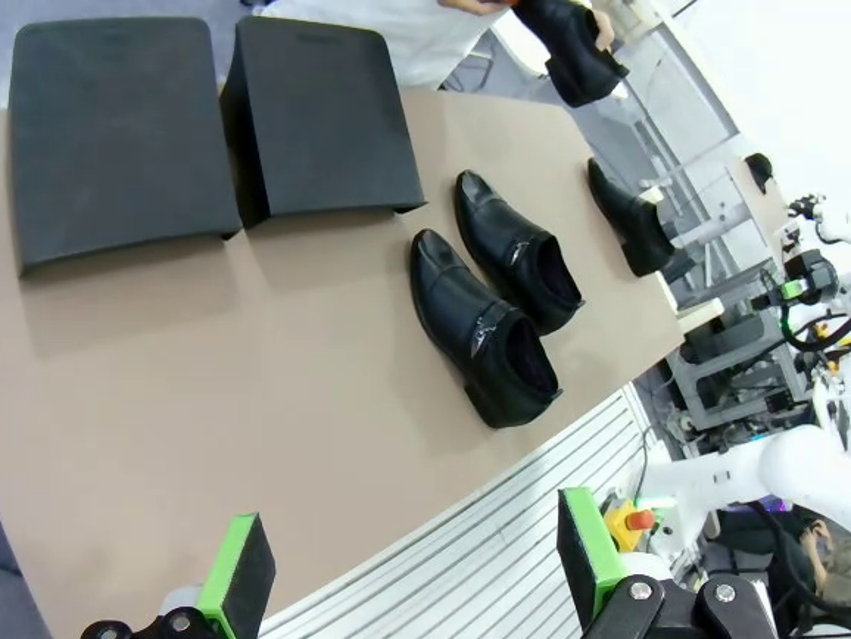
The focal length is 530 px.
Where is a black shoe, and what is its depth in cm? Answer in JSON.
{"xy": [486, 337], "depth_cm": 60.6}
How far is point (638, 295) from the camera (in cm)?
100.0
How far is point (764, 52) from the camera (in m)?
2.401
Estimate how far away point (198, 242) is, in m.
0.524
